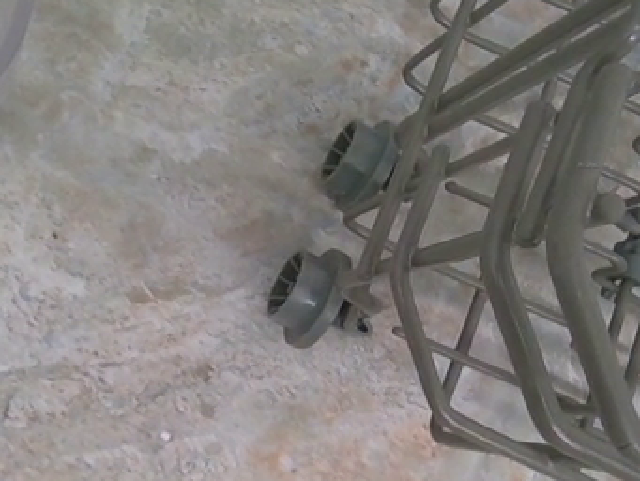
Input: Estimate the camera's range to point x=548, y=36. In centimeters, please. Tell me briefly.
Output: Looks like 17.1 cm.
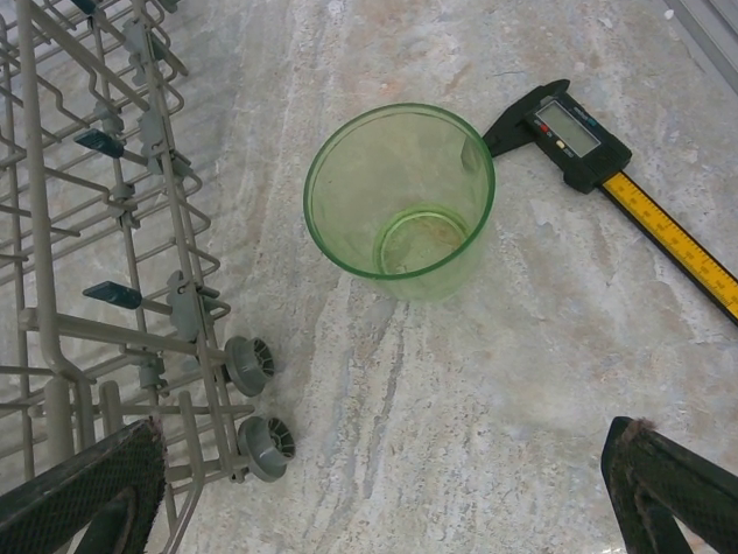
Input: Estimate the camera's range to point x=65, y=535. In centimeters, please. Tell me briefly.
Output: Looks like 6.7 cm.
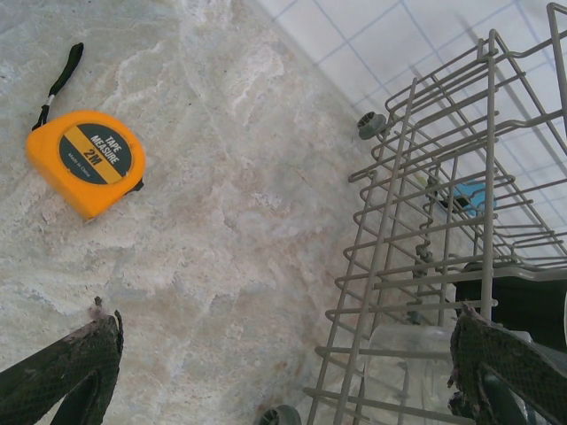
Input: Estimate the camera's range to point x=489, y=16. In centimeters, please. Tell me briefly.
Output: Looks like 34.4 cm.
